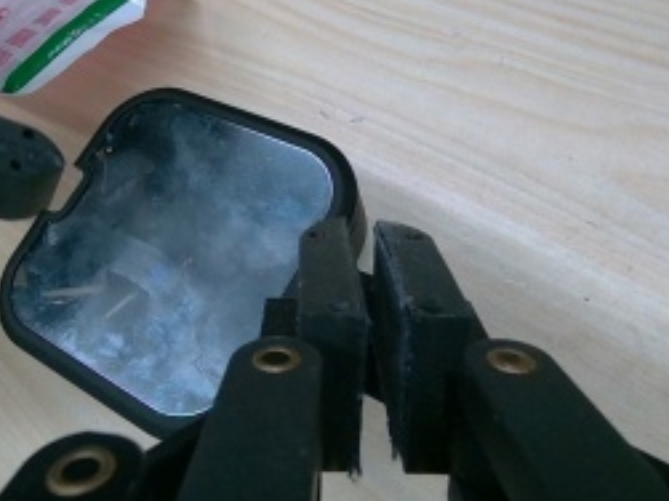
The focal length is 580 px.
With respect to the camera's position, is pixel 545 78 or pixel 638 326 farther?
pixel 545 78

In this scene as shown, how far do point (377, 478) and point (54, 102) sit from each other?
0.23 meters

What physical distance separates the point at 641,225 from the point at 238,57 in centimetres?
17.8

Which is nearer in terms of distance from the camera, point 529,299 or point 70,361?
point 70,361

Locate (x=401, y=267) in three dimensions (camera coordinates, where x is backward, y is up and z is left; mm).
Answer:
(-91, -3, -10)

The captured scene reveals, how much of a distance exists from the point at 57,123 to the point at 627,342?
0.838ft

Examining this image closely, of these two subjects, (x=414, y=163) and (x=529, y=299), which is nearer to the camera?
(x=529, y=299)

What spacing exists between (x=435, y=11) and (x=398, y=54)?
2.6 centimetres

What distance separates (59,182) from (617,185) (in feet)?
0.59

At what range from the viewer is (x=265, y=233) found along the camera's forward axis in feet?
0.37

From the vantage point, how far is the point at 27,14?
0.23 meters

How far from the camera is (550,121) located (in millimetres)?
218

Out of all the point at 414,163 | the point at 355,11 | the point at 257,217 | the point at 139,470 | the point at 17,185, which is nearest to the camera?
the point at 139,470

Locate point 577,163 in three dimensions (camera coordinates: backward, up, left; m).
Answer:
(-0.210, 0.031, -0.087)

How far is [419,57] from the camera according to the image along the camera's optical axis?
23.9 centimetres

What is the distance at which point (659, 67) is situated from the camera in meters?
0.22

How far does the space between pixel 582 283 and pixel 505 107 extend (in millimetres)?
73

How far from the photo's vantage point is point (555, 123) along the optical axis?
21.7 cm

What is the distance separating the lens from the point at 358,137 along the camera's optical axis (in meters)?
0.23

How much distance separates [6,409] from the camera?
0.728 ft

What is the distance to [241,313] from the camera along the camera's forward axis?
0.10m

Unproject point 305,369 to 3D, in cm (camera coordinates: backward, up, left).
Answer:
(-7.0, -1.4, 0.4)

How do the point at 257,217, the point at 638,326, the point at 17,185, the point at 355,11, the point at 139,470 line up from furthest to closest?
the point at 355,11 > the point at 638,326 > the point at 17,185 > the point at 257,217 > the point at 139,470
